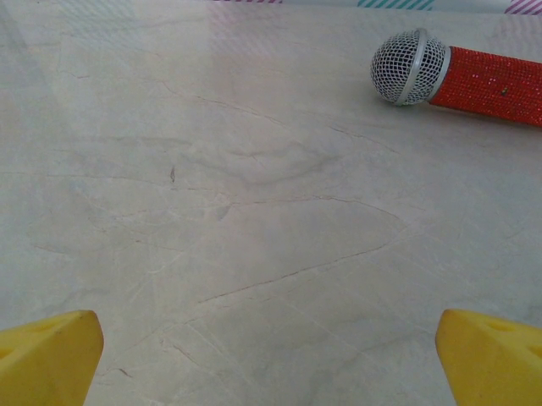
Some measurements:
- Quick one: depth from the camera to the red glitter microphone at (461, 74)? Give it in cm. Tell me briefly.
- It's about 21.8 cm away.
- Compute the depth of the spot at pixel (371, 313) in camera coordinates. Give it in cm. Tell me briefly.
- It's roughly 15.4 cm from the lens.
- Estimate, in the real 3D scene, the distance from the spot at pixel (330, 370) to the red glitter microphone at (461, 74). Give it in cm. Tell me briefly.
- 20.3 cm or so.
